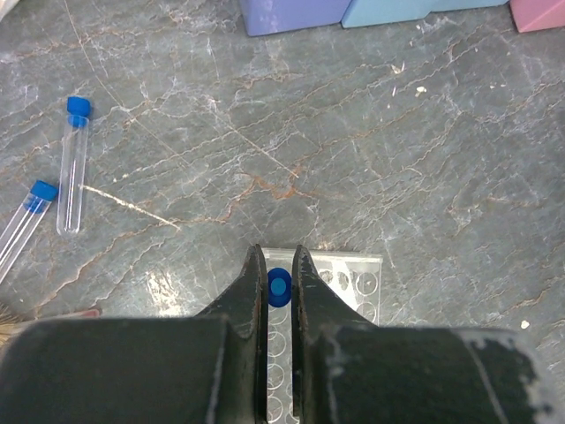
3D distance between pixel (5, 239) and pixel (56, 125) (centimeters) ... 8
direct distance pixel (145, 45)–pixel (366, 314) (centimeters) ... 24
pixel (449, 233) rearward offset from pixel (56, 125) (centimeters) ... 4
depth to pixel (5, 239) (centimeters) ... 21
pixel (22, 119) to pixel (104, 181) straight line (centimeters) ... 6
